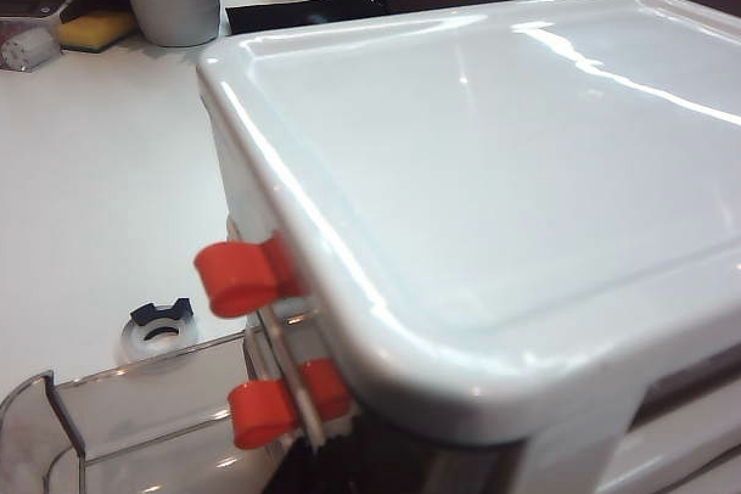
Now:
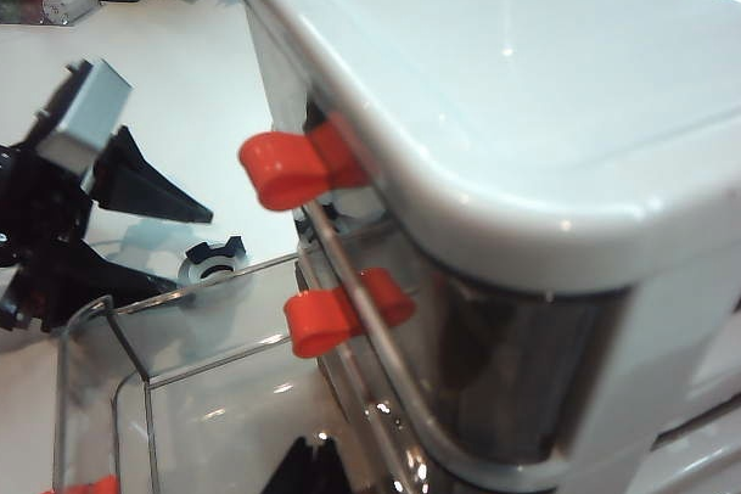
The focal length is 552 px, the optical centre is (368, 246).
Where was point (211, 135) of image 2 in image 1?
[166, 193]
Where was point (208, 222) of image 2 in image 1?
[157, 279]
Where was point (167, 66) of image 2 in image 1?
[126, 120]
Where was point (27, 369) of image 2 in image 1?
out of view
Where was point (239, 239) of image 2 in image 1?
[187, 300]
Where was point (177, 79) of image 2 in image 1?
[135, 134]
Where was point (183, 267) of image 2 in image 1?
[127, 327]
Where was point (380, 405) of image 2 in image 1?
out of view
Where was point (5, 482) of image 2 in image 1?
out of view
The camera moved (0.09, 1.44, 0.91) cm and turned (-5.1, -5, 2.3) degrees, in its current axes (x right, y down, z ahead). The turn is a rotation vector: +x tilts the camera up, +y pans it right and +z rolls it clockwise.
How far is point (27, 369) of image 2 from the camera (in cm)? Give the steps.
Match in image 1: out of view, so can't triangulate
Estimated depth ≈ 35.4 cm
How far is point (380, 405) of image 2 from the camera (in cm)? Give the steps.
Match in image 1: out of view, so can't triangulate
Estimated depth ≈ 15.1 cm
